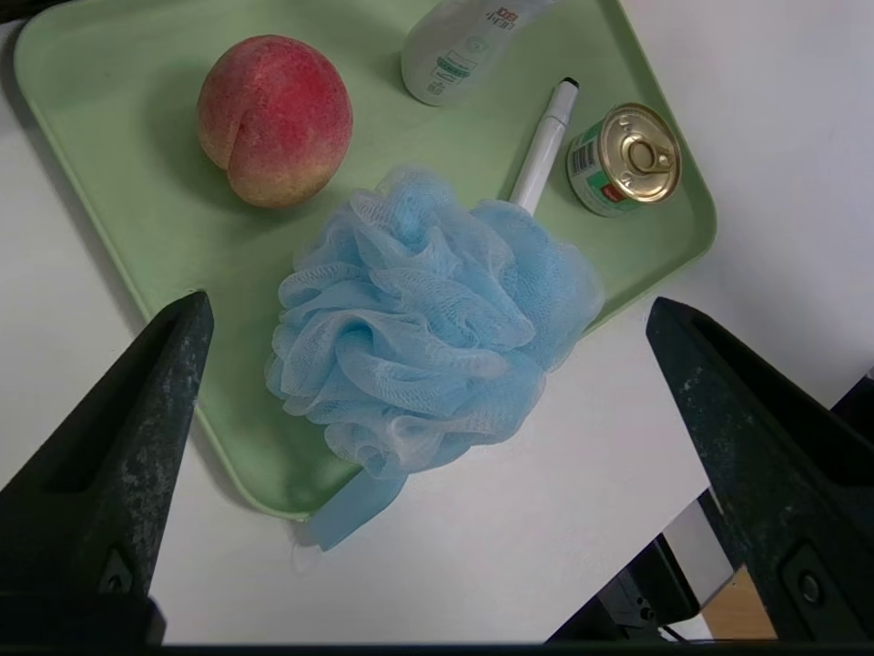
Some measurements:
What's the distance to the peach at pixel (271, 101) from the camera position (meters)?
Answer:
0.236
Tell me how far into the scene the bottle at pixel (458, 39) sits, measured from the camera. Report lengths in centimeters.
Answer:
29.5
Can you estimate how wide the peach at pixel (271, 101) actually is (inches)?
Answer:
2.6
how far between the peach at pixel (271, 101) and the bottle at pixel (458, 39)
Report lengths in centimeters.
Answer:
11.5
